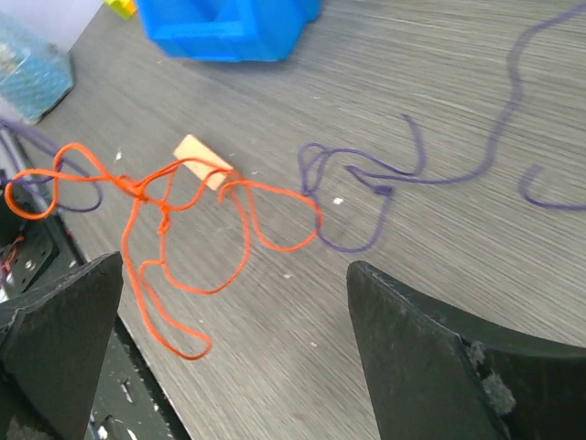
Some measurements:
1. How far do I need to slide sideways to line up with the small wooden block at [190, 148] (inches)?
Left: 1.7 in.
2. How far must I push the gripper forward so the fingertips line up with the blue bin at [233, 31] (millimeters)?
238 mm.
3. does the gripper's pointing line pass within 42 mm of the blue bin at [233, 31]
Yes.
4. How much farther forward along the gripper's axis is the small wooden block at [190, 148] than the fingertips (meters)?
0.199 m.
